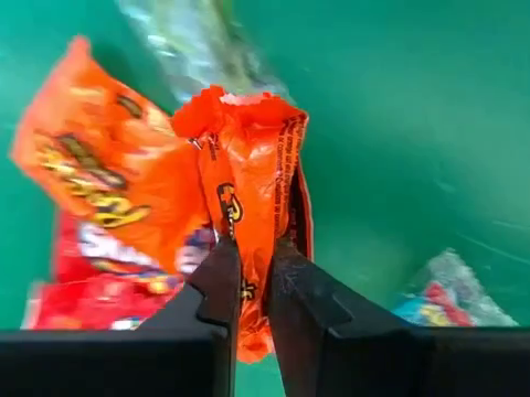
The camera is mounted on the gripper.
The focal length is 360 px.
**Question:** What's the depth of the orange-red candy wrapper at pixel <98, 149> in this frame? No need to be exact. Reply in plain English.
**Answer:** The camera sees the orange-red candy wrapper at pixel <98, 149> at a depth of 116 mm.

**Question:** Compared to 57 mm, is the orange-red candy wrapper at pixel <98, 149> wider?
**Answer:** no

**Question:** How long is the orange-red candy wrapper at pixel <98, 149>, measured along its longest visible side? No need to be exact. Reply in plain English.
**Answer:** Measured along its longest side, the orange-red candy wrapper at pixel <98, 149> is about 69 mm.

